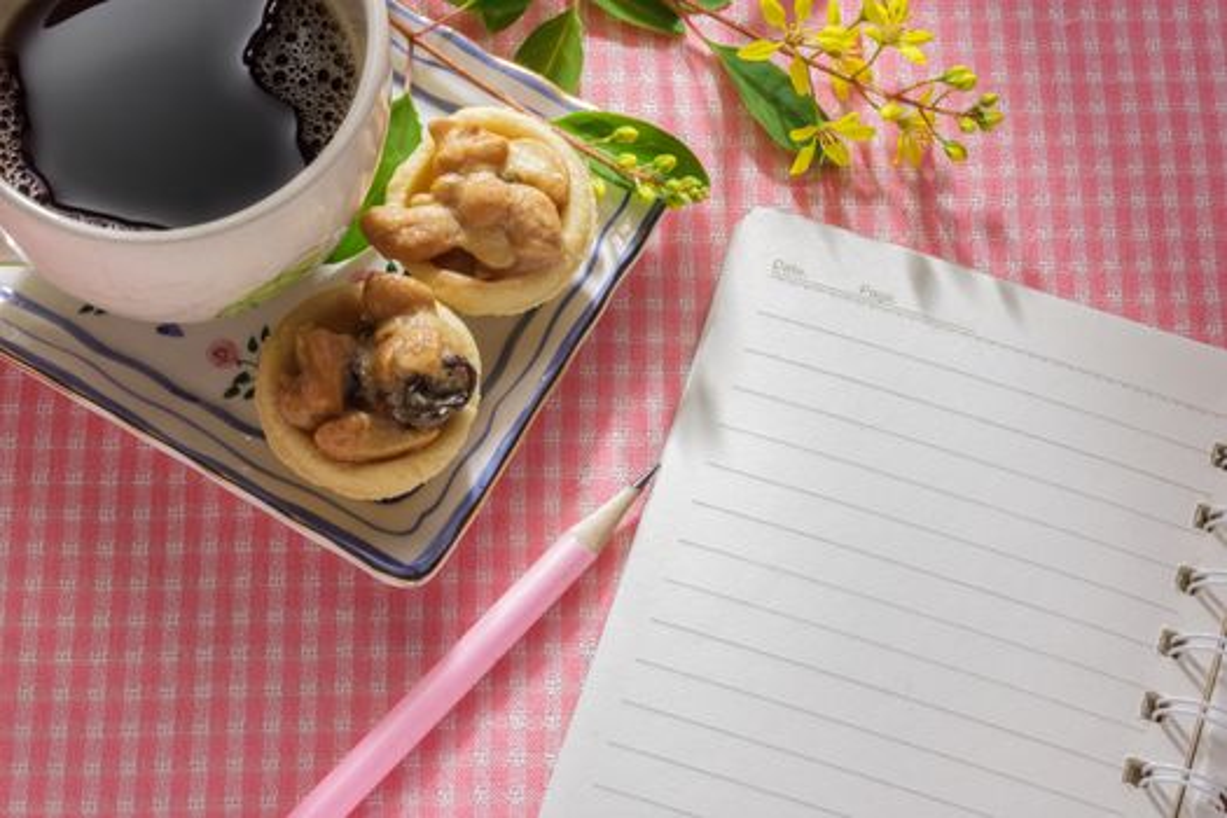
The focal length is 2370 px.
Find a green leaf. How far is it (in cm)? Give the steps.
Position in the image: (384, 171)
Opposite edges: (342, 260), (412, 99)
Apparent span = sqrt((412 - 342)^2 + (260 - 99)^2) = 176 px
Actual span: about 3.1 cm
Depth = focal length * actual span / apparent span = 2370 * 3.1 / 176 = 41.7 cm
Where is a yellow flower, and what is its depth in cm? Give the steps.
Position in the image: (828, 141)
Opposite edges: (793, 162), (870, 127)
Apparent span = sqrt((870 - 793)^2 + (162 - 127)^2) = 85 px
Actual span: about 1.6 cm
Depth = focal length * actual span / apparent span = 2370 * 1.6 / 85 = 44.6 cm
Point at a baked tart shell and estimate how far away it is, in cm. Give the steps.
Position in the image: (304, 447)
Opposite edges: (269, 337), (438, 473)
Apparent span = sqrt((438 - 269)^2 + (473 - 337)^2) = 217 px
Actual span: about 3.6 cm
Depth = focal length * actual span / apparent span = 2370 * 3.6 / 217 = 39.3 cm
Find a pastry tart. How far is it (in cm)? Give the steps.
Position in the image: (487, 211)
Opposite edges: (363, 218), (594, 206)
Apparent span = sqrt((594 - 363)^2 + (218 - 206)^2) = 231 px
Actual span: about 4.0 cm
Depth = focal length * actual span / apparent span = 2370 * 4.0 / 231 = 41.0 cm
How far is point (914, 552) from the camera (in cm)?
42.6
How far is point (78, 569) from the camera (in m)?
0.419
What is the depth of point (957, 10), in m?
0.458
